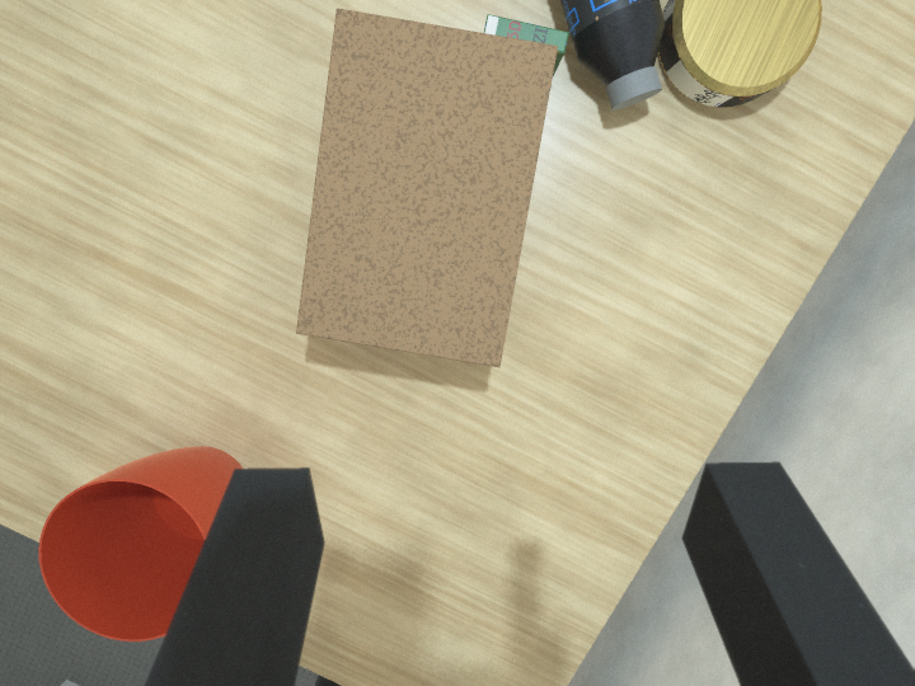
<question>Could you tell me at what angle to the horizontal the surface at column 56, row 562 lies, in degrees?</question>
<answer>89°</answer>
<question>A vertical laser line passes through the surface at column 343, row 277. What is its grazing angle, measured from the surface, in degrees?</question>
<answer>90°</answer>
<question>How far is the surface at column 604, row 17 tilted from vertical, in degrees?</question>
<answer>61°</answer>
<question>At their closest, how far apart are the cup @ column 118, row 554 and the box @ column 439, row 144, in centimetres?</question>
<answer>11 cm</answer>
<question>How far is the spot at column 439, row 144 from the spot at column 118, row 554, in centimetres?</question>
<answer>32 cm</answer>
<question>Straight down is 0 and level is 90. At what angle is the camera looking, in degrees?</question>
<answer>9°</answer>
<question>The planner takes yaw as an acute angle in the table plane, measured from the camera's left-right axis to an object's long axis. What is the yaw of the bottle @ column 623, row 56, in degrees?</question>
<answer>71°</answer>
